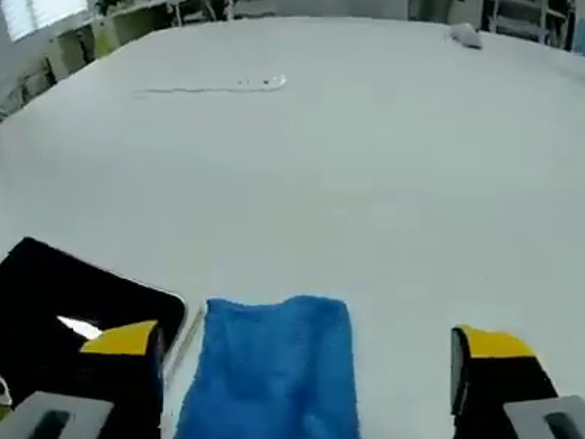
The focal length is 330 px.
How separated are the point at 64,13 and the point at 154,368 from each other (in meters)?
5.752

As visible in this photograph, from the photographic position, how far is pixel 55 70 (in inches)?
139.32

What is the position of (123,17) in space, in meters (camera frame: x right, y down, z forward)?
(-2.037, -2.334, 2.963)

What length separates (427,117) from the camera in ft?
1.240

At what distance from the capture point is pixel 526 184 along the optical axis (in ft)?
0.911

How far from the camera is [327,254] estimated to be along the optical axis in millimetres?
243

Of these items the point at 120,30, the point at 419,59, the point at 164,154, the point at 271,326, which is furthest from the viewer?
the point at 120,30

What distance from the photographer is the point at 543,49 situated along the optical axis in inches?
26.70

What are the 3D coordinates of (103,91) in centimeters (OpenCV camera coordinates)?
(-40.1, -26.0, 56.7)

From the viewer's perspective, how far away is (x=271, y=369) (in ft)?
0.535

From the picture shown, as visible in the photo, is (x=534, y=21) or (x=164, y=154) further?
(x=534, y=21)

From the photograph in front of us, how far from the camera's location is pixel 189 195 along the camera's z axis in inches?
11.87

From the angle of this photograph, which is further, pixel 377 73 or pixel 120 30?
pixel 120 30

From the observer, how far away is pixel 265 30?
30.76 inches

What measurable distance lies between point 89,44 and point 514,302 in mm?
5238

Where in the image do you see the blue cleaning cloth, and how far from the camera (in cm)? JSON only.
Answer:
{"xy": [273, 382], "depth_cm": 15.8}

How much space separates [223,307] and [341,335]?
0.073 m

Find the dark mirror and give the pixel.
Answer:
(55, 327)

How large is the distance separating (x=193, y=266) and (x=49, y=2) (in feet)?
18.408
